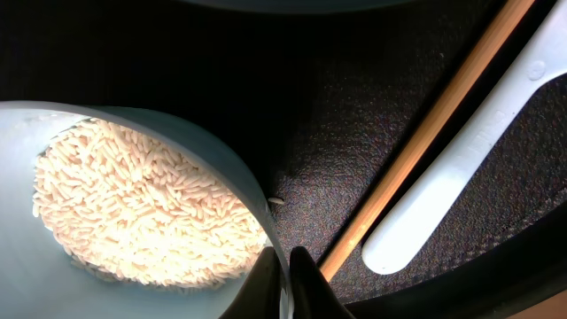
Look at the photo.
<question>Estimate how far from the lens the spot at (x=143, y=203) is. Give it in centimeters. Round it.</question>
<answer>Approximately 11 cm.</answer>
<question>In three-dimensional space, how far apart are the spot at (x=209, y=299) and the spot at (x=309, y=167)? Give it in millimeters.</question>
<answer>Around 72 mm.</answer>
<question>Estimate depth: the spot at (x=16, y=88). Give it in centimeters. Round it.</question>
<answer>Somewhere near 11 cm.</answer>
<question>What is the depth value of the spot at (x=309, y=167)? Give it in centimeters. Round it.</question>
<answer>Around 11 cm.</answer>
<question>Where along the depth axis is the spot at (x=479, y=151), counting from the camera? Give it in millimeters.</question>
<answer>103 mm from the camera.</answer>
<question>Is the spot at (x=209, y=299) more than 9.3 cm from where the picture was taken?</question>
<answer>yes</answer>
